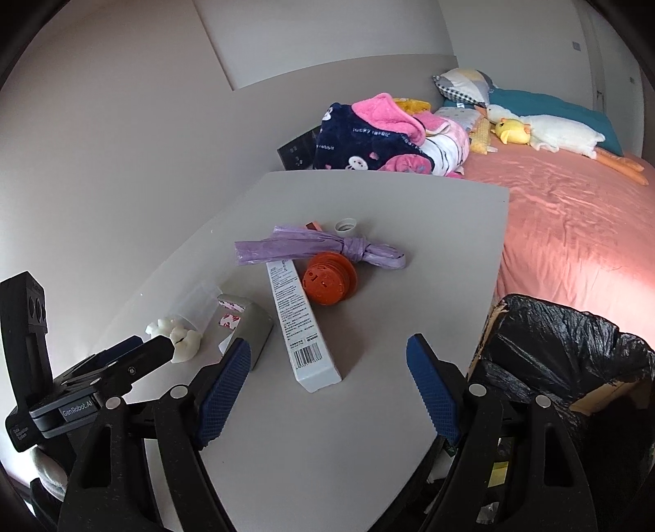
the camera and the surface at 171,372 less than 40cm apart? yep
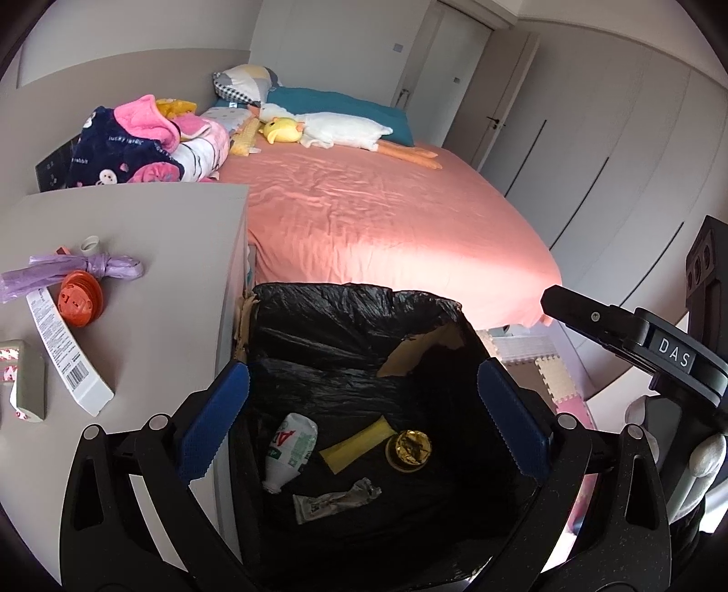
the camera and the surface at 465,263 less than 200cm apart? yep
